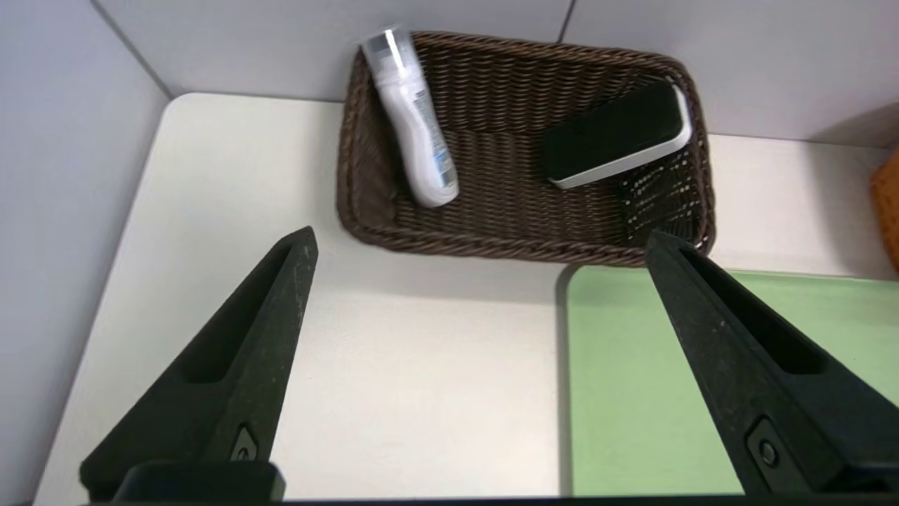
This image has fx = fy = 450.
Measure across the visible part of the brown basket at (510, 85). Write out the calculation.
Actual size ~ 30.0 cm
Edges: (341, 137), (708, 160)
Size in pixels = sqrt((708 - 341)**2 + (160 - 137)**2) = 368 px
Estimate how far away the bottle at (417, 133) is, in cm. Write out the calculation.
Actual size ~ 15.0 cm
Edges: (382, 31), (442, 204)
Size in pixels = sqrt((442 - 382)**2 + (204 - 31)**2) = 183 px
Depth = focal length * actual size / size in pixels = 450 * 15.0 / 183 = 36.9 cm
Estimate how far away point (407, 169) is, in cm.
40.2
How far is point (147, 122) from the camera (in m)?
0.464
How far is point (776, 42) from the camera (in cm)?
38.2
